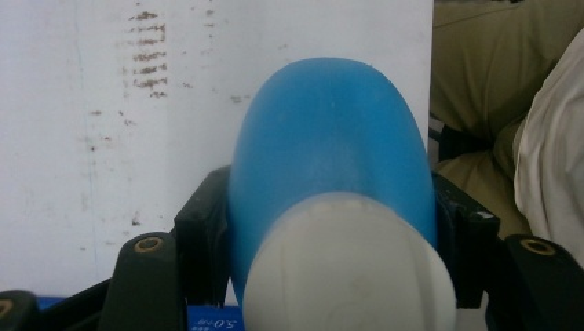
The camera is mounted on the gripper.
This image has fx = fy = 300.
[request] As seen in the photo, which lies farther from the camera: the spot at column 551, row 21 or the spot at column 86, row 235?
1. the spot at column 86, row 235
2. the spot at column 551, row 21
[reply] 2
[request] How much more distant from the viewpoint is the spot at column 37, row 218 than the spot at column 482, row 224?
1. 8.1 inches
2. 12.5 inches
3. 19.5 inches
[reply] 1
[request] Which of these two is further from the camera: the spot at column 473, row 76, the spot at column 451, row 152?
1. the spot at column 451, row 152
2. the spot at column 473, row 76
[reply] 1
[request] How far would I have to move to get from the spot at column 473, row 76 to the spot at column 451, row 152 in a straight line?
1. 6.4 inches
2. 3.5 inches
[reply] 1
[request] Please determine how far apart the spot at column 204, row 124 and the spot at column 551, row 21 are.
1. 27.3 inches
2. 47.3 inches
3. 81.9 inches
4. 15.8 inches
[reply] 4
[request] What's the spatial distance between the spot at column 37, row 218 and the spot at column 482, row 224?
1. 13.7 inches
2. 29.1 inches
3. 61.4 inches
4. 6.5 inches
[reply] 1
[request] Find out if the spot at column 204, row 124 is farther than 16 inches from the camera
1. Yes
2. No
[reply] 2
